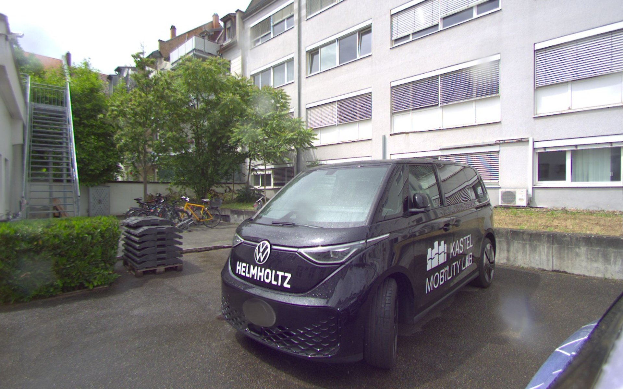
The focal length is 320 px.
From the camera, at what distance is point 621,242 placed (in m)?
5.14

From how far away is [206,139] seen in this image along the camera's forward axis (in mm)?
15074

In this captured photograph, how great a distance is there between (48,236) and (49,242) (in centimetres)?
16

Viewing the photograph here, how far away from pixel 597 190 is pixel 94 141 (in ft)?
65.7

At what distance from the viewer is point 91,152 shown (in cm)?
1565

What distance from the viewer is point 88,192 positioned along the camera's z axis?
15.5m

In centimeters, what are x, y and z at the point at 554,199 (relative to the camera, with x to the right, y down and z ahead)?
(776, 28, 1013)

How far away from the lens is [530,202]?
33.6 feet

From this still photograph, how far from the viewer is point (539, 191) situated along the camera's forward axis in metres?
10.4

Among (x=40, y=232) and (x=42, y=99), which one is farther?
(x=42, y=99)

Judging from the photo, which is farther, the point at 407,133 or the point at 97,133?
the point at 97,133

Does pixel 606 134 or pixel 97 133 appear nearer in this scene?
pixel 606 134

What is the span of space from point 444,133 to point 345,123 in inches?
199

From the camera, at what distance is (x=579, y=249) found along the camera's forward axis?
217 inches

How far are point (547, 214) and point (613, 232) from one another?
3017 mm

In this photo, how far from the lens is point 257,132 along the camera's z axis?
42.3 ft

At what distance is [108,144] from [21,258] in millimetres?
14144

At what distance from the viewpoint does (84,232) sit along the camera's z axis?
4850 millimetres

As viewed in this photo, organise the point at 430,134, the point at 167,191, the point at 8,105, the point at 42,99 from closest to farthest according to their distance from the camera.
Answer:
the point at 8,105, the point at 430,134, the point at 42,99, the point at 167,191

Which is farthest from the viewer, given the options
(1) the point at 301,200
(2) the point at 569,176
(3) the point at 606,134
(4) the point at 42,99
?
(4) the point at 42,99

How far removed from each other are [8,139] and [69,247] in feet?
23.2

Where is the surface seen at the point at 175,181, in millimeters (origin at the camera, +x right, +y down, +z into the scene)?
(-6482, -461, 15806)

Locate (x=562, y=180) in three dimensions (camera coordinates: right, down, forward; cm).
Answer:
(800, -32, 1011)
